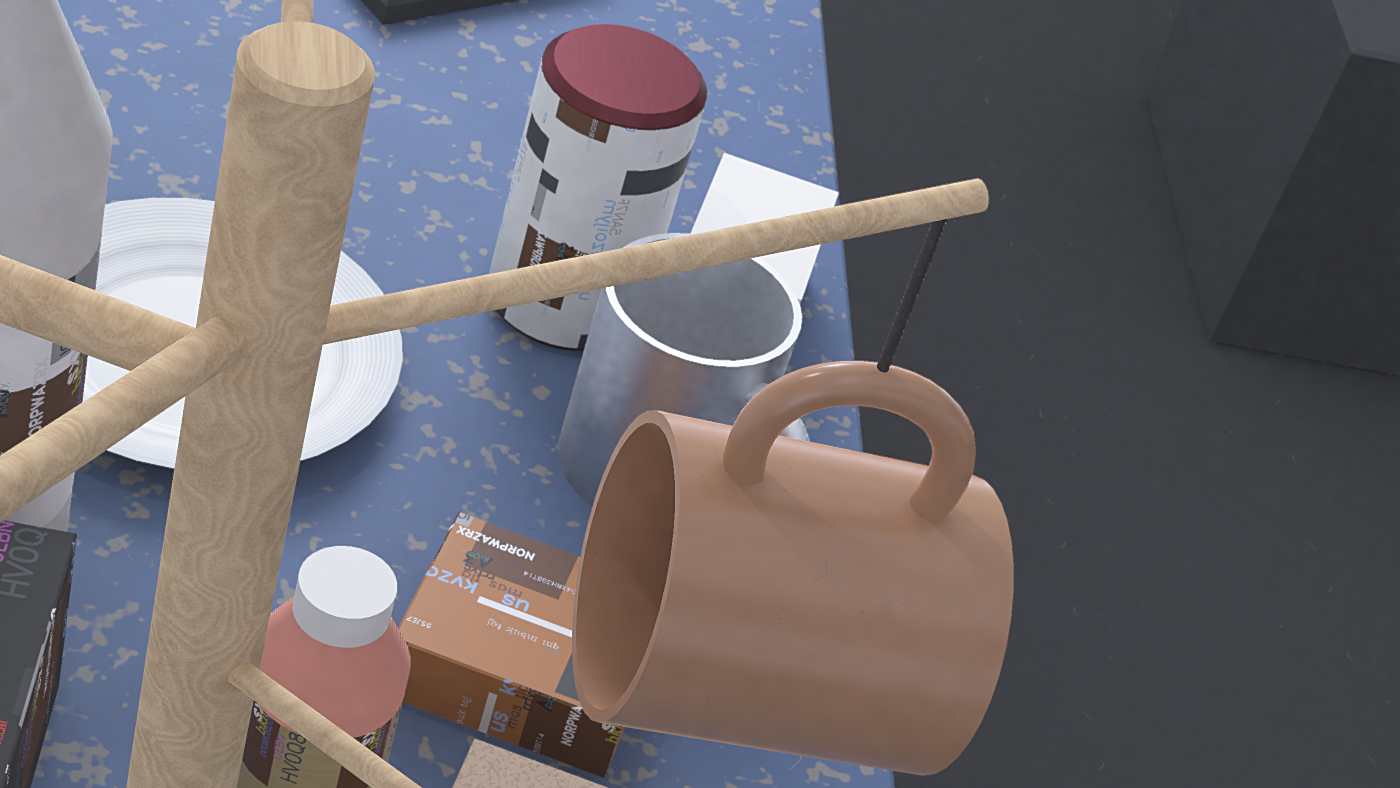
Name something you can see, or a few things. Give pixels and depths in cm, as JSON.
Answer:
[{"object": "can", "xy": [596, 162], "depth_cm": 98.5}, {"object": "box", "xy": [503, 644], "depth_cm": 88.3}]

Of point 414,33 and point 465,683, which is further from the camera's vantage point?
point 414,33

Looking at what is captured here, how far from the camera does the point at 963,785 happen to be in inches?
79.25

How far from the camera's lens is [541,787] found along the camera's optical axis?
0.833m

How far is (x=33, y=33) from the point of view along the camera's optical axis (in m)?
0.738

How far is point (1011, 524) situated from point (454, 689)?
142.2cm

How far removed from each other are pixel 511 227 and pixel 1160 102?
186.8 cm

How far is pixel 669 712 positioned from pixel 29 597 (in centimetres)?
28.7

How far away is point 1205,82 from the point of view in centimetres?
266.1

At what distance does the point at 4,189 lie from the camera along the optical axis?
0.748m

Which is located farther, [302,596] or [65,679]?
[65,679]

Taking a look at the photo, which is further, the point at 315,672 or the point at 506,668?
the point at 506,668

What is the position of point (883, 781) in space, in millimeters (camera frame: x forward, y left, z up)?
(919, -66, -139)

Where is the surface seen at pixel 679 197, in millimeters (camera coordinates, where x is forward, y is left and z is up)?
(1149, 9, 88)

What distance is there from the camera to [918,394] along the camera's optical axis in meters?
0.567

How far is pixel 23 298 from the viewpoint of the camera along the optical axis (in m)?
0.478

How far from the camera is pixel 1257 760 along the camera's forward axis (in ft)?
6.932

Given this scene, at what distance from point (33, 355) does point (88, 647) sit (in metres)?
0.127
